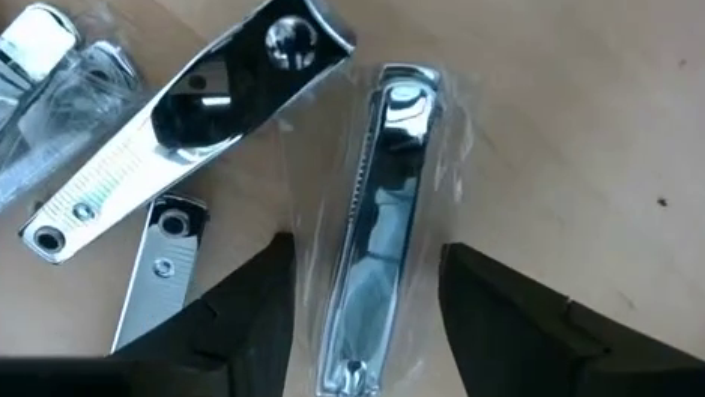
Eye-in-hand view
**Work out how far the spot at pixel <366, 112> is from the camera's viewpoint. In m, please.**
The camera is 0.077m from the spot at pixel <366, 112>.

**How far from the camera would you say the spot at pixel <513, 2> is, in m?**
It's roughly 0.071m from the lens.

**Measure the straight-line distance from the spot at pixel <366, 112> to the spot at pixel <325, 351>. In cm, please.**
approx 4.9cm

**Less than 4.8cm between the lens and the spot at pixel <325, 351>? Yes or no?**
No.

